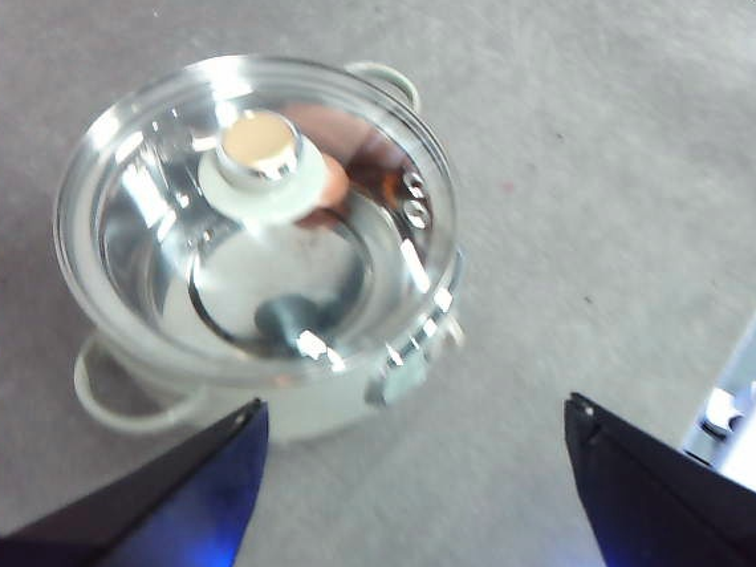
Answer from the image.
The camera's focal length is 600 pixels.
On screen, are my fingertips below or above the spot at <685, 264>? Below.
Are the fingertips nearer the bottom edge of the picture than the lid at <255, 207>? Yes.
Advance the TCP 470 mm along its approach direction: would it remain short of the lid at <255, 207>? No.
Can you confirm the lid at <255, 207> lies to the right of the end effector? No.
